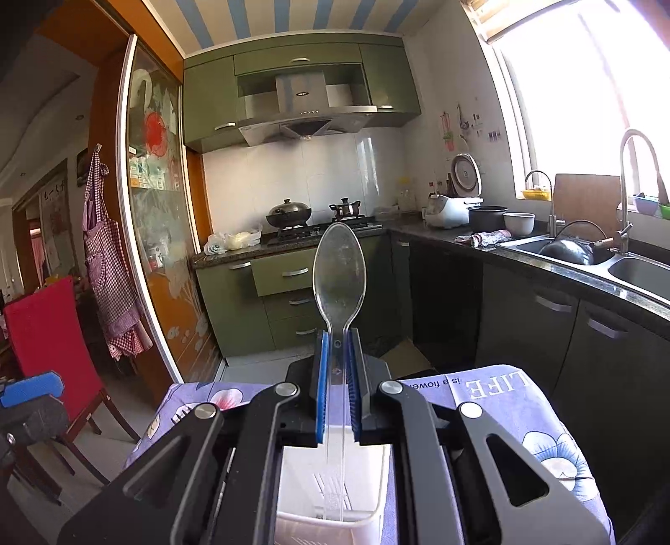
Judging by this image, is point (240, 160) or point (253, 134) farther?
point (240, 160)

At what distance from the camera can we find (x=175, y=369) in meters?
1.038

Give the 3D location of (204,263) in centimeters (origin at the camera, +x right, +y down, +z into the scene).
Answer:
(-81.0, -8.6, 149.2)

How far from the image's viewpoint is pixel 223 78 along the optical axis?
134.3 cm

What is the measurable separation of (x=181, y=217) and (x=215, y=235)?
0.319 meters

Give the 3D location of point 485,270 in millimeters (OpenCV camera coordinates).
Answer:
(518, -22, 765)

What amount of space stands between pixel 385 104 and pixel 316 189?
35.34 inches

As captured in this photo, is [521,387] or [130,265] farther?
[130,265]

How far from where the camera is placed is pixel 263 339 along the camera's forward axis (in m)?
1.713

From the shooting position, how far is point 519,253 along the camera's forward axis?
2.170 ft

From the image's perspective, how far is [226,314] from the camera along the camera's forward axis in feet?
5.284

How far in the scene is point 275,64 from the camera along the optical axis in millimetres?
1365

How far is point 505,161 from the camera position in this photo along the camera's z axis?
1.101 m

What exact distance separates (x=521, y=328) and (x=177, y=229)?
1772 mm

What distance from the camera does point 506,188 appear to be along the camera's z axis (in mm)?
1158

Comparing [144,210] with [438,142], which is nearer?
[144,210]

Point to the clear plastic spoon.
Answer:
(338, 268)

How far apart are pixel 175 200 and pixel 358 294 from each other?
1.679 metres
